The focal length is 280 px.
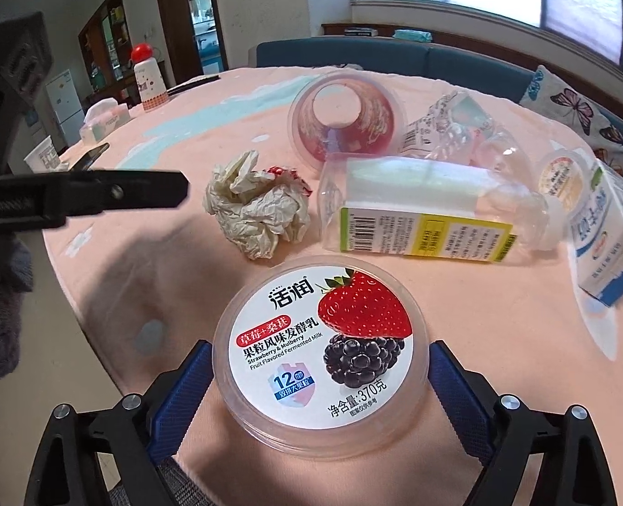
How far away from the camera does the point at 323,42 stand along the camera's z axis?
3.897ft

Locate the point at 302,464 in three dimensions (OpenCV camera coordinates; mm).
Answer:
(-4, 87, 92)

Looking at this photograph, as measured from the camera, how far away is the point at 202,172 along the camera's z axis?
0.262m

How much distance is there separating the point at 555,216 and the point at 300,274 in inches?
6.45

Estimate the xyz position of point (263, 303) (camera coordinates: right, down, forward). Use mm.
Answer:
(-21, 21, 117)

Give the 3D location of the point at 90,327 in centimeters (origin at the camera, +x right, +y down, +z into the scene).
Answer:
(-15.7, 5.0, 14.7)

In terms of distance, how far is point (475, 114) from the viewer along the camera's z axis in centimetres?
23.1

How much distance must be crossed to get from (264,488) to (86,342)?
152 mm

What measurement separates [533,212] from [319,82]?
0.171 meters

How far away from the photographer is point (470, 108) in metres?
0.230

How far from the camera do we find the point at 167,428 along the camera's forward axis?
2.48 inches

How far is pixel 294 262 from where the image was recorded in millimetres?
132

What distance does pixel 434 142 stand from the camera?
0.686 ft

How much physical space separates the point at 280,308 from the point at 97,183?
9.2cm

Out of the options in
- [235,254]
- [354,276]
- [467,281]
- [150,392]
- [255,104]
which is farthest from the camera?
[255,104]

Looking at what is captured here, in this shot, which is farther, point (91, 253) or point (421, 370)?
point (91, 253)

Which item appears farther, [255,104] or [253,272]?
[255,104]

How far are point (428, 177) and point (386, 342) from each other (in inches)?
4.18

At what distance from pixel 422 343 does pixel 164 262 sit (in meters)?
0.171

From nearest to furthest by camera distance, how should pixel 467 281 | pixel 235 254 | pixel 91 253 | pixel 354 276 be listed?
1. pixel 354 276
2. pixel 467 281
3. pixel 235 254
4. pixel 91 253

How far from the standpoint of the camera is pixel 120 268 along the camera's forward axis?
0.600 feet

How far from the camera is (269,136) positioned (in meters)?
0.306

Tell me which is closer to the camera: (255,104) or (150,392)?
(150,392)
